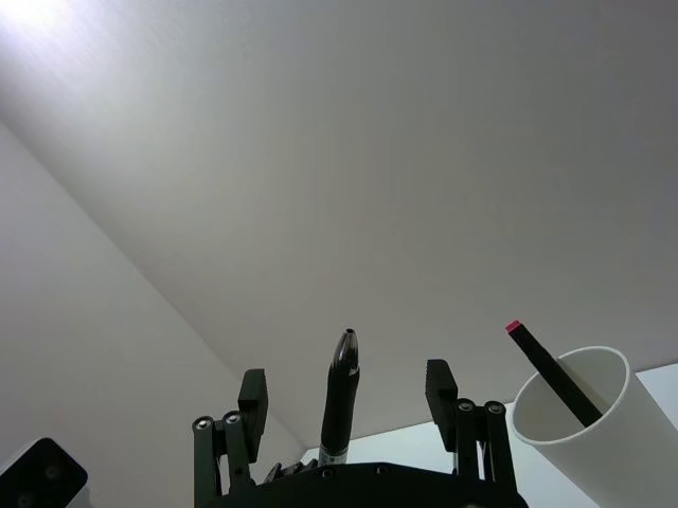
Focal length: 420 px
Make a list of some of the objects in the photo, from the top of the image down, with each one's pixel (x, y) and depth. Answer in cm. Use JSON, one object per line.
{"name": "black pen", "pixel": [343, 373], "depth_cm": 13.7}
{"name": "black stick", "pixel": [553, 374], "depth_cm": 31.0}
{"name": "white cup", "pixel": [628, 457], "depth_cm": 23.9}

